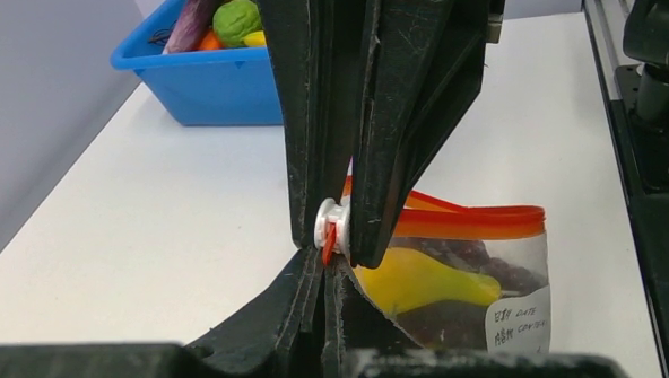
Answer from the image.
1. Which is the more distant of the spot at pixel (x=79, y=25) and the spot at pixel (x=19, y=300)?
The spot at pixel (x=79, y=25)
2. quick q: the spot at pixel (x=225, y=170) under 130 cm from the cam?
Yes
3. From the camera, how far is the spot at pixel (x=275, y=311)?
About 9.3 cm
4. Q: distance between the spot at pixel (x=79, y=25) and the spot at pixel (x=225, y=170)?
About 38.1 cm
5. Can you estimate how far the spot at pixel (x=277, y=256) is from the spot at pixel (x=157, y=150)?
About 29.2 cm
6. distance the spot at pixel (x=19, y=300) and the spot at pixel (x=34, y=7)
About 41.5 cm
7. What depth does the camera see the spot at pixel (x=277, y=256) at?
About 49.0 cm
